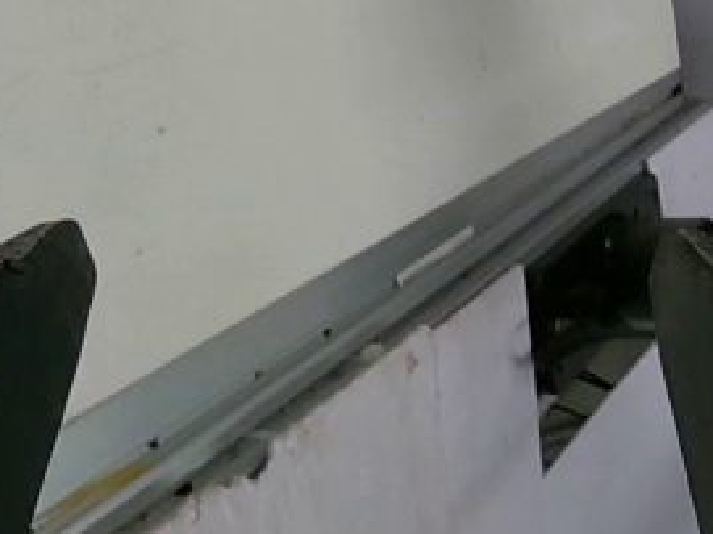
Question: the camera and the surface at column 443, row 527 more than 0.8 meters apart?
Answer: No

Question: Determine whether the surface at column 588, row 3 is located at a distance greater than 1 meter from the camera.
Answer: No

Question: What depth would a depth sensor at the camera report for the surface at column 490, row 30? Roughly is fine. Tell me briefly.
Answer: Approximately 0.50 meters.

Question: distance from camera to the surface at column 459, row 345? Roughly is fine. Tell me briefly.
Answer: I'd say 0.47 meters.

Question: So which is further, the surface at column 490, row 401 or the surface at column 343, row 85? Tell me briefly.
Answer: Farther: the surface at column 490, row 401

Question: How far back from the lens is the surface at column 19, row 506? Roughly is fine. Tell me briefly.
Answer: That's 0.13 meters.

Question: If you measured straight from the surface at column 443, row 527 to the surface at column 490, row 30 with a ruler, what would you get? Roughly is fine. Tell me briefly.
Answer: About 0.23 meters.

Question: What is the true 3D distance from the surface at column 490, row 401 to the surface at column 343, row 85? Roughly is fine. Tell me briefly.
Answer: Approximately 0.18 meters.

